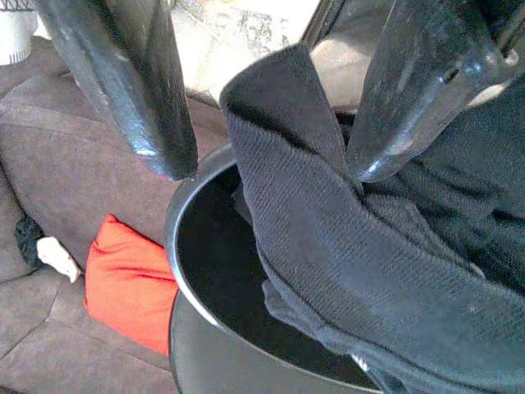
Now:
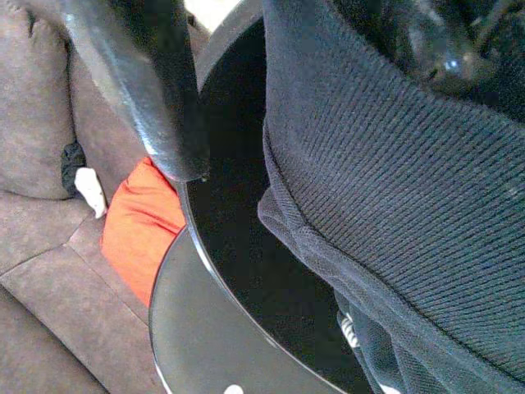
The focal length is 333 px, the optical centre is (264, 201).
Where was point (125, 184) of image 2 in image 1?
[95, 246]
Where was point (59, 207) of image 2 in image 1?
[27, 283]
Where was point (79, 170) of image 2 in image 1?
[38, 242]
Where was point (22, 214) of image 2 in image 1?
out of view
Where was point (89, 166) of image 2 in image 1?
[48, 235]
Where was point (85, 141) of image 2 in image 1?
[37, 213]
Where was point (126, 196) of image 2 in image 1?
[100, 258]
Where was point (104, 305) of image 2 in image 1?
[110, 364]
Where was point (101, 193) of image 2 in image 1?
[69, 257]
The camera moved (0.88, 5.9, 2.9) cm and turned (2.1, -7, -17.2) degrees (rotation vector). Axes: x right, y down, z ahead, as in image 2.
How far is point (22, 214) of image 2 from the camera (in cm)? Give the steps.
In image 1: out of view, so can't triangulate
Estimated depth: about 92.6 cm
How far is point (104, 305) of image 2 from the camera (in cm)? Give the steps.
In image 1: (110, 364)
Lens distortion: small
Corrected for the turn = (110, 364) rotated by (-2.1, 7, 17.2) degrees = (114, 324)
Disparity in y = 324 - 305 = 19 px
Pixels from centre = 324 - 201 = 123 px
Depth = (focal length * move down - pixels from centre * move ahead) / disparity = (333 * 5.9 - 123 * 2.9) / 19 = (1964.7 - 356.7) / 19 = 1608 / 19 = 84.6 cm
